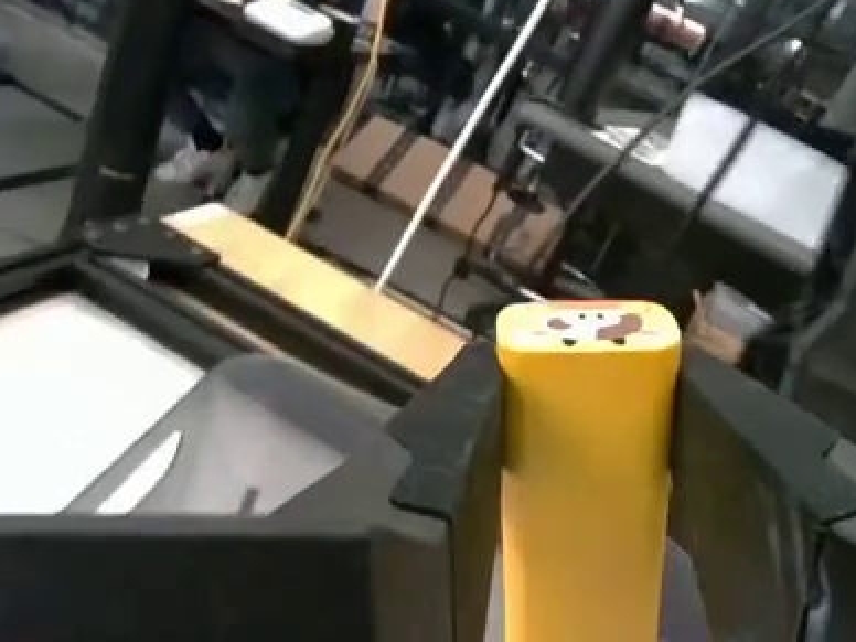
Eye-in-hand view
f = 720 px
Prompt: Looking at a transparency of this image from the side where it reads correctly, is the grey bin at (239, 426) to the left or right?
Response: left

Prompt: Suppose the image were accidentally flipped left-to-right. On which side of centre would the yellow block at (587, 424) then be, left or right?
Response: left

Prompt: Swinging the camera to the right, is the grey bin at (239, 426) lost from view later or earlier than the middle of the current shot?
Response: earlier

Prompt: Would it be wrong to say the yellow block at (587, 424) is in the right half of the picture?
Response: no

